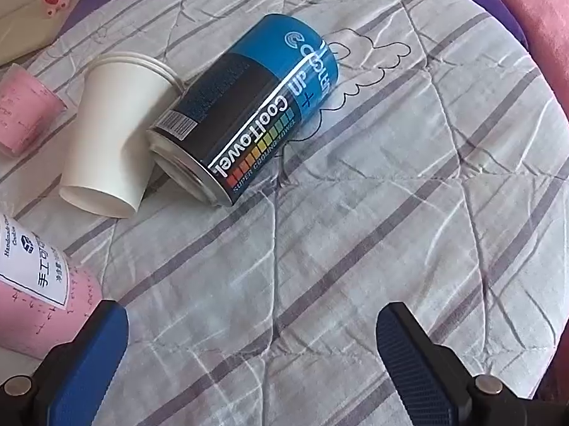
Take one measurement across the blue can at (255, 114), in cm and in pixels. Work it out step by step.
Physical span: about 5.9 cm
Opposite edges: (205, 70), (284, 140)
Span in pixels = sqrt((284 - 205)^2 + (140 - 70)^2) = 106 px
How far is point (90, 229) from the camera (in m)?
0.247
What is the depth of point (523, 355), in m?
0.145
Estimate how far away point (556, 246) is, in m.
0.163
